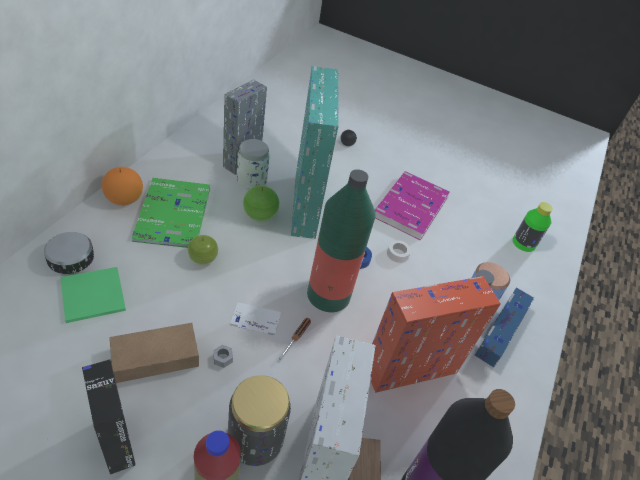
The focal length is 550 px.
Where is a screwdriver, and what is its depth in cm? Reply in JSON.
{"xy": [297, 334], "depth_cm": 101.5}
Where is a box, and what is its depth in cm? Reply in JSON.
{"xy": [153, 352], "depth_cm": 92.2}
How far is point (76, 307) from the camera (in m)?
0.993
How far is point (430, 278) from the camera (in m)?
1.175
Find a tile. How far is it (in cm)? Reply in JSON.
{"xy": [92, 294], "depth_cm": 101.6}
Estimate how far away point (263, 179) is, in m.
1.272
